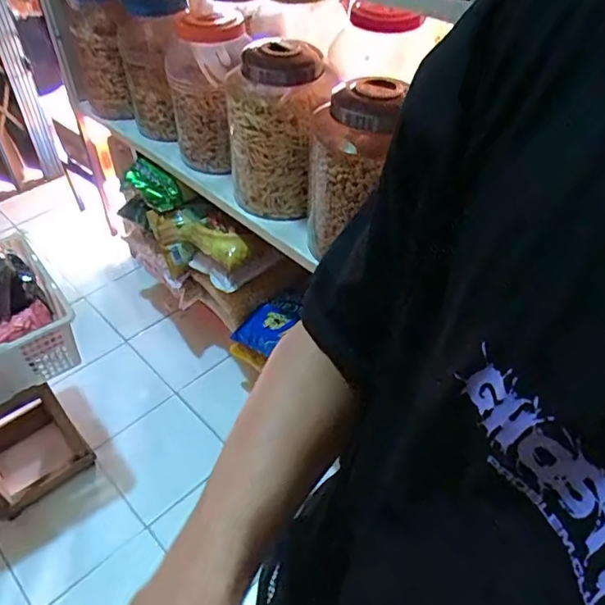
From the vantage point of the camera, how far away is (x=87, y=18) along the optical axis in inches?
62.19

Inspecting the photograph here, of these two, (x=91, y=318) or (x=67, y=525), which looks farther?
(x=91, y=318)

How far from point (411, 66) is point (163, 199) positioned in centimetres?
76.0

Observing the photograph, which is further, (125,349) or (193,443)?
(125,349)

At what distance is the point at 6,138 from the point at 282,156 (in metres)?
1.833

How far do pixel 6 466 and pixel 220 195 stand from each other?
37.63 inches

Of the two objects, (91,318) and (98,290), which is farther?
(98,290)

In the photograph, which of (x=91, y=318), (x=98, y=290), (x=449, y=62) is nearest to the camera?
(x=449, y=62)

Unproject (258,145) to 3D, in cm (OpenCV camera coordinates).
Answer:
(-9.9, -35.4, 121.2)

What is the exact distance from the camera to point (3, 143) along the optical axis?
7.915ft

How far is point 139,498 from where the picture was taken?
145.5cm

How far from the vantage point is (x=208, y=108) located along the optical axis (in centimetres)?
140.7

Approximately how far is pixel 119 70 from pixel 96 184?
0.564m

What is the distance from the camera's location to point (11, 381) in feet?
3.734

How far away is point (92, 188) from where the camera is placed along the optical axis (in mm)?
2170

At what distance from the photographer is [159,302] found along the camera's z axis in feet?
6.462

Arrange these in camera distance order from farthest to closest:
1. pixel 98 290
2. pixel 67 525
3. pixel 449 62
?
pixel 98 290
pixel 67 525
pixel 449 62

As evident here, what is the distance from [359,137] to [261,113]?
254mm

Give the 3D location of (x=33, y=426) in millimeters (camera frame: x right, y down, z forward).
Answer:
(-784, 362, 1567)

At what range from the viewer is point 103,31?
165.4cm

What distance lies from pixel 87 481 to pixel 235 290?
653 mm

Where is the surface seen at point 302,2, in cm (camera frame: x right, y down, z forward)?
(0.1, -78.3, 140.1)

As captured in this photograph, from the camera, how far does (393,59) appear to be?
133.4 cm
